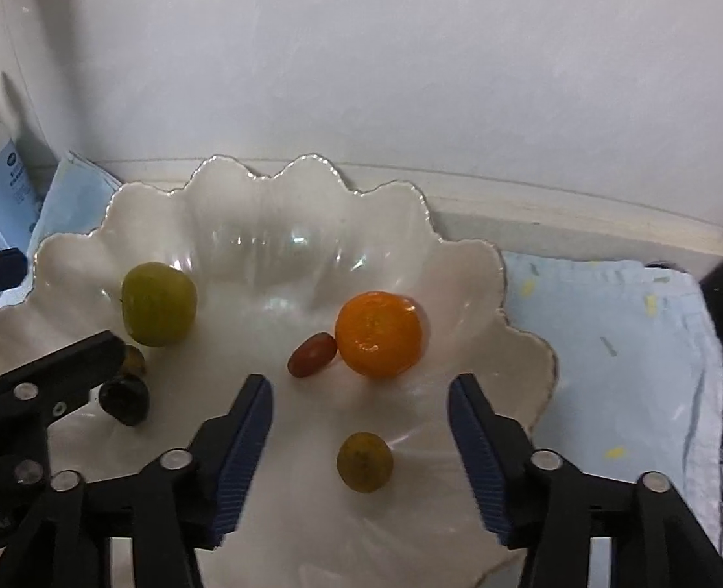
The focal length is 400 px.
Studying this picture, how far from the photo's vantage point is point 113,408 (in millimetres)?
167

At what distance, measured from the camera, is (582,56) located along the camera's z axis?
16.7cm

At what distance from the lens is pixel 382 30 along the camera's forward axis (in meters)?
0.176

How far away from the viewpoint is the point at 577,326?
22.9 cm

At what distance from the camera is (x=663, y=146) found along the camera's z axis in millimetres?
197

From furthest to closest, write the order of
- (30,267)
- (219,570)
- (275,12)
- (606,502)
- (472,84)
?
(30,267), (472,84), (275,12), (219,570), (606,502)

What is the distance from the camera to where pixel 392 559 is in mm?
139

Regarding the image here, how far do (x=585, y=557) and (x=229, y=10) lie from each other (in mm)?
258

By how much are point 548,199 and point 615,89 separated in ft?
0.297

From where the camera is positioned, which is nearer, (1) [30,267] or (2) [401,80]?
(2) [401,80]

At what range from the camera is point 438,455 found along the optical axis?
170 millimetres

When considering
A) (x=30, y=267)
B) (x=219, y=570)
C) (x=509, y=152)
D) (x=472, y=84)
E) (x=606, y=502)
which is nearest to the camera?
(x=606, y=502)

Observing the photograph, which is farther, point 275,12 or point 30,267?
point 30,267

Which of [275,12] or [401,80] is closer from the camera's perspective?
[275,12]

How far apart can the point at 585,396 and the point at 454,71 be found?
20.0 cm

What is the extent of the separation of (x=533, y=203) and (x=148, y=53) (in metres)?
0.270

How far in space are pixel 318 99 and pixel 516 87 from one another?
0.116 m

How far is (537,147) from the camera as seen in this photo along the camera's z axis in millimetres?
220

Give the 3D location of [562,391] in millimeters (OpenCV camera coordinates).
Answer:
(116, 57, 206)

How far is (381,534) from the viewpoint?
0.503ft

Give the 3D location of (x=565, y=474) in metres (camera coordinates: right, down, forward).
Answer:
(0.043, 0.039, 0.070)

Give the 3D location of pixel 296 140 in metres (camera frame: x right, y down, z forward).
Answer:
(-0.041, -0.097, 0.237)

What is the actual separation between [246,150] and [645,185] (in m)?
0.281
